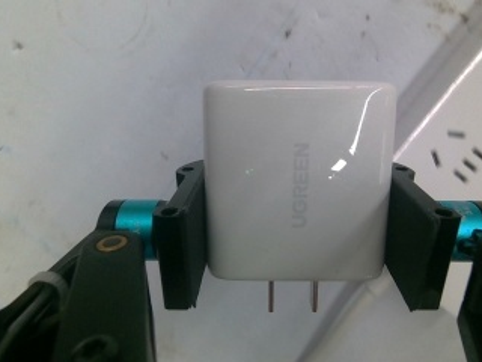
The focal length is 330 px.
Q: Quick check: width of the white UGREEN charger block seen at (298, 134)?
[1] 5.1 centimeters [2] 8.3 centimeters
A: [1] 5.1 centimeters
